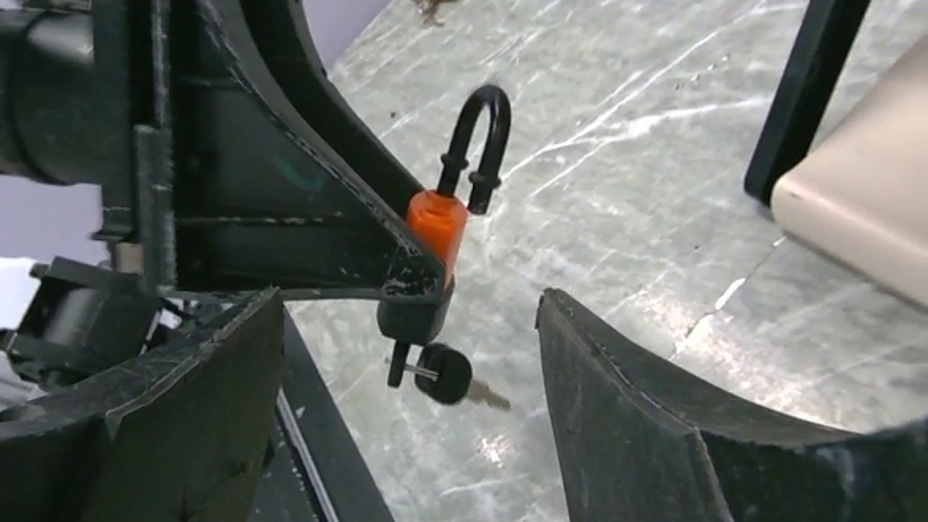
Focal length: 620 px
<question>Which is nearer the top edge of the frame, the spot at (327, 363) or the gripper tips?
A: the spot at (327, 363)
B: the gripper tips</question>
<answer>B</answer>
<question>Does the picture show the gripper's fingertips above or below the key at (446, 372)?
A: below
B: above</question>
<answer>B</answer>
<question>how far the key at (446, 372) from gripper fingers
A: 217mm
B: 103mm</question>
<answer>B</answer>
